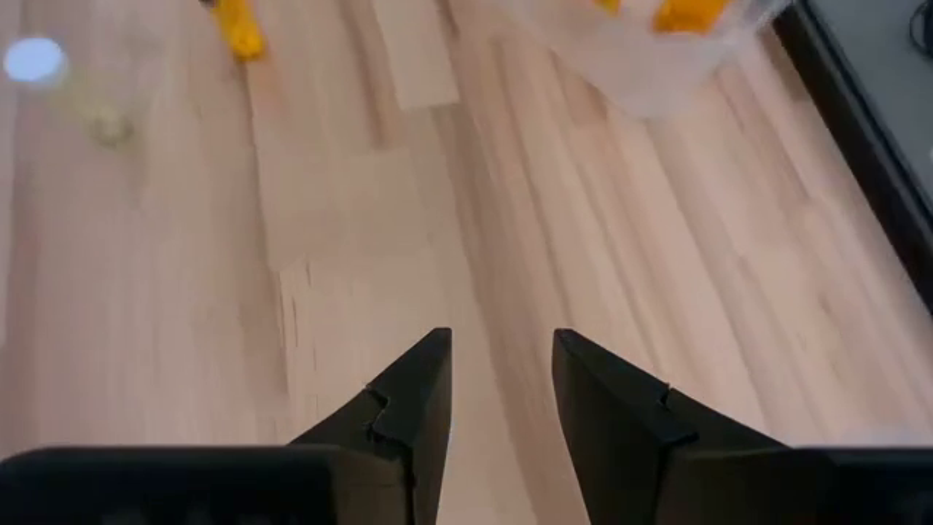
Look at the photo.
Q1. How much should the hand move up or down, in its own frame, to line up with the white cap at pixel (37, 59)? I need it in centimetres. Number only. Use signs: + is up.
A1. 6.9

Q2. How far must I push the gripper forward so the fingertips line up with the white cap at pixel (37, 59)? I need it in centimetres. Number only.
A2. 15.6

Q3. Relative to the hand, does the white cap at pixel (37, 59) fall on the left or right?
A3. left

